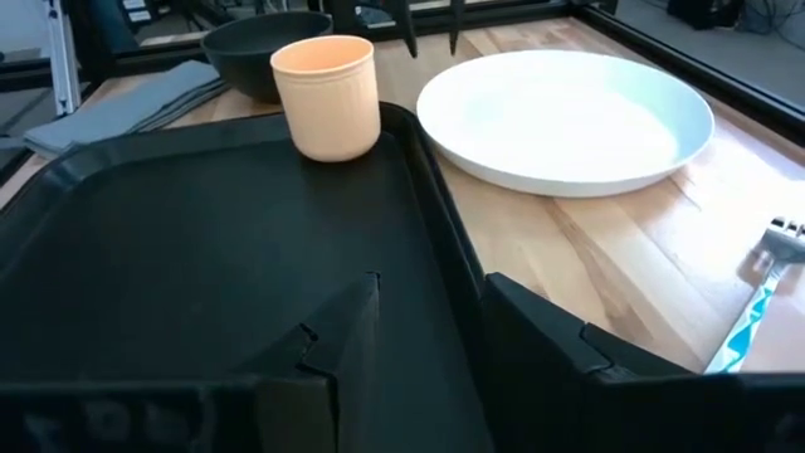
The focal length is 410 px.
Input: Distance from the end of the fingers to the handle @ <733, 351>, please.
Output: 19.0 cm in a straight line.
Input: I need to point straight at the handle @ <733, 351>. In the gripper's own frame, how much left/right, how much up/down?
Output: To center the handle @ <733, 351> on the tool axis, the gripper moves 15.8 cm to the right and 7.6 cm down.
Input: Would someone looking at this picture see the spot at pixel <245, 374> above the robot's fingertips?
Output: No.
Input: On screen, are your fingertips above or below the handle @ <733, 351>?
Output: In the photo, the fingertips are above the handle @ <733, 351>.
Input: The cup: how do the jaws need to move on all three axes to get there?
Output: Go 7.0 cm to the left, 4.3 cm up and 24.1 cm forward.
